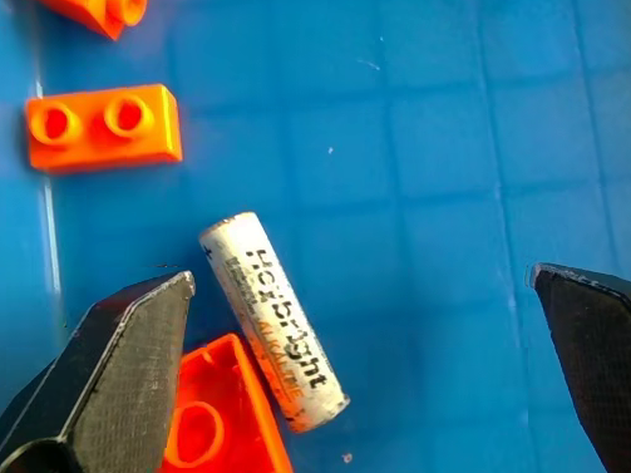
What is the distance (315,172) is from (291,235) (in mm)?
16

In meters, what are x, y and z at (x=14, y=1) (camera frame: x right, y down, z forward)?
(-0.068, -0.053, 0.113)

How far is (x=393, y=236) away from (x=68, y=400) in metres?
0.079

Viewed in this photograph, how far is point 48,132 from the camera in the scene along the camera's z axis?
10.7cm

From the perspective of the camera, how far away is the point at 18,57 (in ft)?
0.368

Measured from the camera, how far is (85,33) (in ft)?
0.391

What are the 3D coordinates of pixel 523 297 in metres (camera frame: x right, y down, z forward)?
(0.051, 0.015, 0.119)

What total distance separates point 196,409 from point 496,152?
0.091 metres

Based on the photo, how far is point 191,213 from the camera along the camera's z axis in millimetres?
117

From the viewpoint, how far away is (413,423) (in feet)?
0.375

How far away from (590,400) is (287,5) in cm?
10.8

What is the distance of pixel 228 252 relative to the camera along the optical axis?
4.15 inches

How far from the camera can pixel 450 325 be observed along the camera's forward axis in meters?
0.117

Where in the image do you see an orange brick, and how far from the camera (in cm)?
[208,437], 10.0 cm

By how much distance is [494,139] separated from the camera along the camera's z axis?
12.2 centimetres
